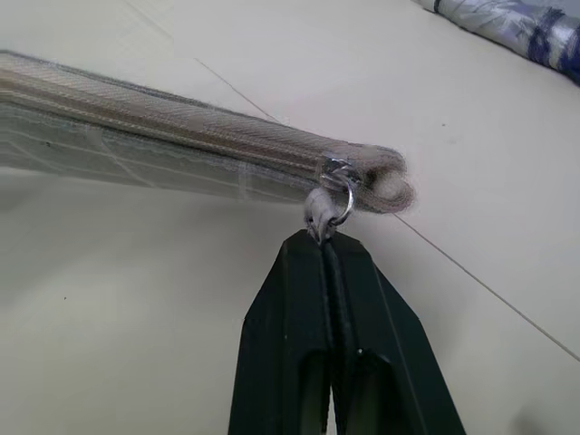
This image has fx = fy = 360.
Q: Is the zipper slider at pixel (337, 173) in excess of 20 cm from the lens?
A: no
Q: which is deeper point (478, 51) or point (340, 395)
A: point (478, 51)
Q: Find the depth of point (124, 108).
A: about 8.9 cm
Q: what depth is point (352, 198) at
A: about 9.0 cm
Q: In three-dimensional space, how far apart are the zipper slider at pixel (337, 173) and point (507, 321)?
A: about 15.8 cm
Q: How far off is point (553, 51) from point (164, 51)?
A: about 40.4 cm
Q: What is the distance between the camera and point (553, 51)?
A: about 37.7 cm
